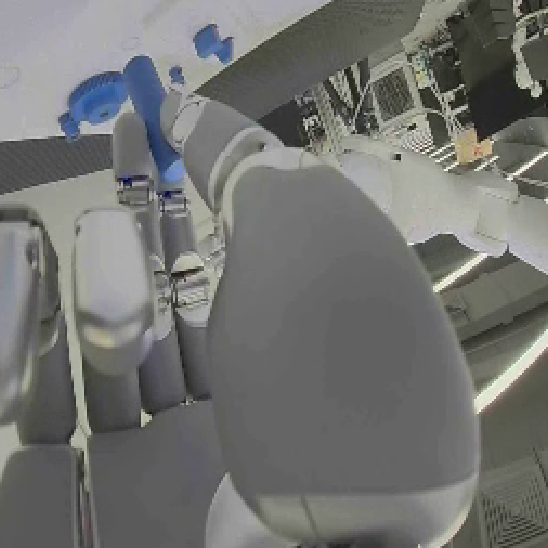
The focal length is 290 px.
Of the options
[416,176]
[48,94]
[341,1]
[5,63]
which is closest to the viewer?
[5,63]

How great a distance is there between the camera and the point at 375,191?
0.345 metres

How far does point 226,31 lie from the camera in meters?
0.239

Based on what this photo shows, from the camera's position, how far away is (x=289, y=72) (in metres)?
0.474

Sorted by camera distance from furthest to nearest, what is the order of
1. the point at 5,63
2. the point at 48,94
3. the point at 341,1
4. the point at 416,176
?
the point at 416,176 > the point at 341,1 > the point at 48,94 > the point at 5,63

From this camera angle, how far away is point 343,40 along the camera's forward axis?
0.428 m

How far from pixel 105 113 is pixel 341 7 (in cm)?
30.7

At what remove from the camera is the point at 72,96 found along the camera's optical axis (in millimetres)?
202

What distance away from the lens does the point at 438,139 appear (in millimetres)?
2708

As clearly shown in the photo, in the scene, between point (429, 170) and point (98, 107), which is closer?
point (98, 107)

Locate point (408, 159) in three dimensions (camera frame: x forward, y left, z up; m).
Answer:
(0.369, -0.188, 0.120)

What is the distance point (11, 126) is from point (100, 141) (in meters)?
0.170

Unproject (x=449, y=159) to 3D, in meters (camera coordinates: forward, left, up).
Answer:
(2.814, -1.956, 0.936)

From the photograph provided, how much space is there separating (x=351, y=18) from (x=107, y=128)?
367 mm

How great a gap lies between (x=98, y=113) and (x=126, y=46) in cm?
6.5

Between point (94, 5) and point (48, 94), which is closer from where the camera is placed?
point (94, 5)

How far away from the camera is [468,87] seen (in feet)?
7.073

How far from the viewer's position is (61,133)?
254mm

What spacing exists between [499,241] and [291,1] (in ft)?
1.429

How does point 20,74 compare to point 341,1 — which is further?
point 341,1

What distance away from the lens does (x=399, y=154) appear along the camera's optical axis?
1.203 ft

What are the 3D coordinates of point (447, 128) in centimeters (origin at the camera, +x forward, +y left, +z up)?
(262.9, -185.3, 114.1)

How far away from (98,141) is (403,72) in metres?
2.598
